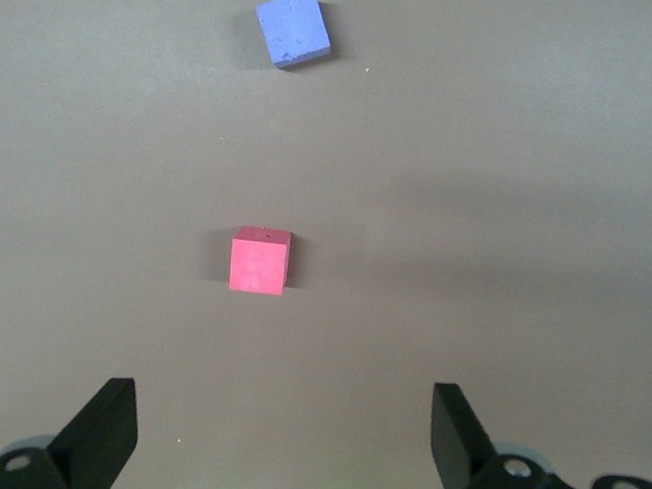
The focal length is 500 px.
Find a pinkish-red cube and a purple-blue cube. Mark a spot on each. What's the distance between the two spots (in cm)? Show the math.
Pinkish-red cube: pixel (259, 262), depth: about 55.1 cm
Purple-blue cube: pixel (293, 27), depth: about 49.9 cm
Difference in the image plane: about 24.1 cm
Depth difference = 55.1 - 49.9 = 5.2 cm
Total distance = sqrt(difference in the image plane^2 + depth difference^2) = sqrt(24.1^2 + 5.2^2) = 24.7 cm
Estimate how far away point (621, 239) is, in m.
0.593
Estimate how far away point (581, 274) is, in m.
0.604
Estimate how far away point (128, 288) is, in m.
0.623
